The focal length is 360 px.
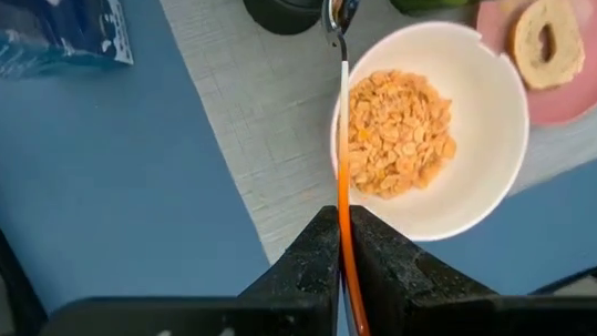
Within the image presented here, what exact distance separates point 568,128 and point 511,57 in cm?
14.1

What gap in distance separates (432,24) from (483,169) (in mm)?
153

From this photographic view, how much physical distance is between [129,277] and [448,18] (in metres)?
0.417

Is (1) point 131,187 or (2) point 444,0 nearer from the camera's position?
(2) point 444,0

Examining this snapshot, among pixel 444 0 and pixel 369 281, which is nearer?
pixel 369 281

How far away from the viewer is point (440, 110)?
35.0 centimetres

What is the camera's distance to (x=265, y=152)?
0.357 m

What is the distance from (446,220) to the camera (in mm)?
326

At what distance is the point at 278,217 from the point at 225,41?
0.180 metres

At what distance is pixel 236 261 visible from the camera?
37.6 cm

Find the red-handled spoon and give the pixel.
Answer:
(341, 124)

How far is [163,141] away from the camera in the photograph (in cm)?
33.8

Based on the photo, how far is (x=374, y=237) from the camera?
3.20 inches

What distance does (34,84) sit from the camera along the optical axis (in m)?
0.309

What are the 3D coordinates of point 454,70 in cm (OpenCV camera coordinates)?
(14.5, -9.1, 32.6)

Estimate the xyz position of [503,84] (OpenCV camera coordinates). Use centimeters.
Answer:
(18.7, -7.6, 31.9)

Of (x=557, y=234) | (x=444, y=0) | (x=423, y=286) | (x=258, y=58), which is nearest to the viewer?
(x=423, y=286)

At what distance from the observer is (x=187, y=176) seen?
1.146 feet
